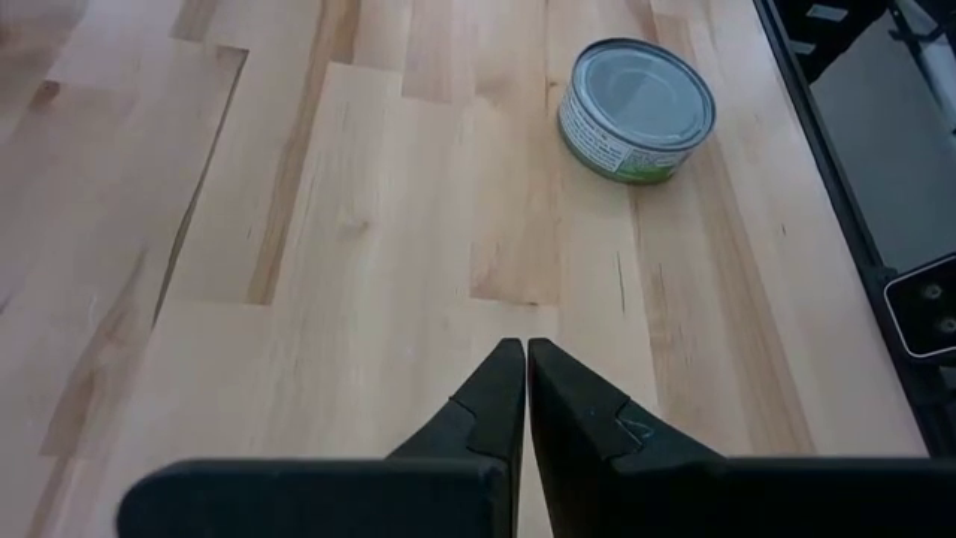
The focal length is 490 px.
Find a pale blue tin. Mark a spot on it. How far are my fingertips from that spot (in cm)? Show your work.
Where the fingertips would meet: at (526, 358), depth ≈ 11.0 cm
Pale blue tin: at (635, 109), depth ≈ 26.4 cm
Forward = object depth − fingertip depth = 26.4 − 11.0 = 15.4 cm
Right of the fingertips ≈ 7.4 cm
Down from the fingertips ≈ -10.9 cm
Total distance = √(forward² + right² + down²) = √(15.4² + 7.4² + (-10.9)²) = 20.3 cm
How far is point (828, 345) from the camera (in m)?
0.255
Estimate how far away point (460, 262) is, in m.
0.238
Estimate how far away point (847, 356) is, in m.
0.254
